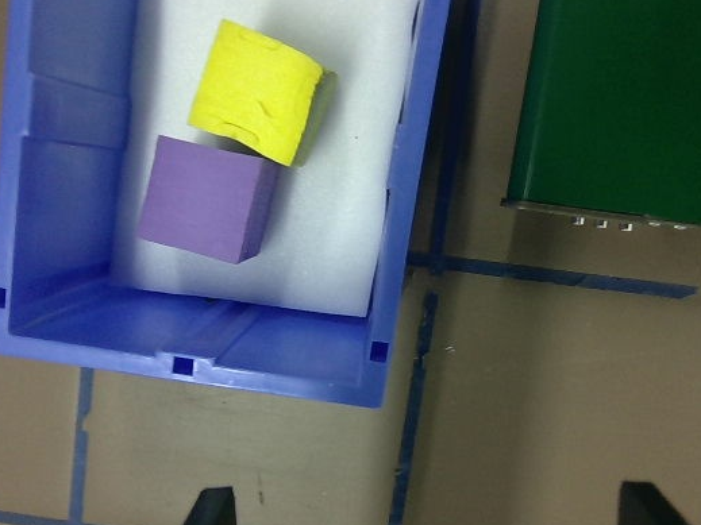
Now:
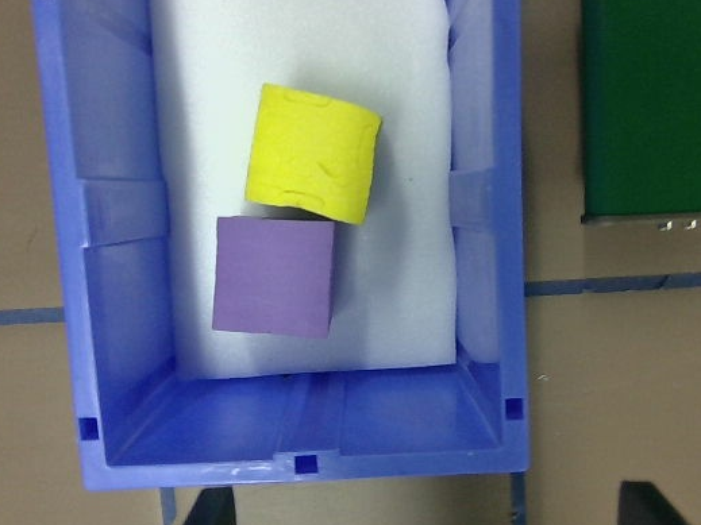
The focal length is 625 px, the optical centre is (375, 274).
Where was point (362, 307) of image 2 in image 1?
[289, 248]
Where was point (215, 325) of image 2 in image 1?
[139, 235]
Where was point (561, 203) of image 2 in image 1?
[497, 189]
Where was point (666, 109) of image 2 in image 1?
[594, 114]
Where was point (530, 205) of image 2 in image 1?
[468, 186]
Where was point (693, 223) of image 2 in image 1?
[605, 223]
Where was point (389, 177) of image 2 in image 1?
[335, 132]
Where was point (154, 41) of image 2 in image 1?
out of view
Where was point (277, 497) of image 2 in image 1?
[187, 412]
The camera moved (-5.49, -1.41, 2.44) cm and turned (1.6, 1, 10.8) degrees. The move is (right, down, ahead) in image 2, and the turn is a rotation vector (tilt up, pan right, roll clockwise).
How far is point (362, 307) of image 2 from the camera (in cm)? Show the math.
In image 1: (289, 248)
Lens distortion: small
Corrected for the turn = (289, 248) rotated by (-1.6, -1, -10.8) degrees = (276, 283)
Disparity in x = 276 - 362 = -86 px
Pixels from centre = 276 - 375 = -99 px
Depth = (focal length * move right - pixels from centre * move ahead) / disparity = (625 * (-5.49) - (-99) * 2.44) / (-86) = (-3431.25 - (-241.56)) / (-86) = -3189.69 / (-86) = 37.1 cm
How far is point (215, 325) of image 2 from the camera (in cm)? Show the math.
In image 1: (139, 235)
Lens distortion: small
Corrected for the turn = (139, 235) rotated by (-1.6, -1, -10.8) degrees = (125, 298)
Disparity in x = 125 - 215 = -90 px
Pixels from centre = 125 - 375 = -250 px
Depth = (focal length * move right - pixels from centre * move ahead) / disparity = (625 * (-5.49) - (-250) * 2.44) / (-90) = (-3431.25 - (-610)) / (-90) = -2821.25 / (-90) = 31.3 cm
